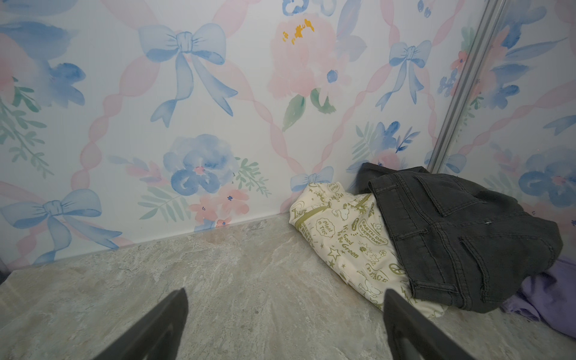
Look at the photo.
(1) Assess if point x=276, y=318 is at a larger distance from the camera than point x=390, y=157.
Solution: No.
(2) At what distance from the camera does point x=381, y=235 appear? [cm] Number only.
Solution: 47
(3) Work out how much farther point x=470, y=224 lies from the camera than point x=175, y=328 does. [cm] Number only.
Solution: 32
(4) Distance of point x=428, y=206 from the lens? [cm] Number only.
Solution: 47
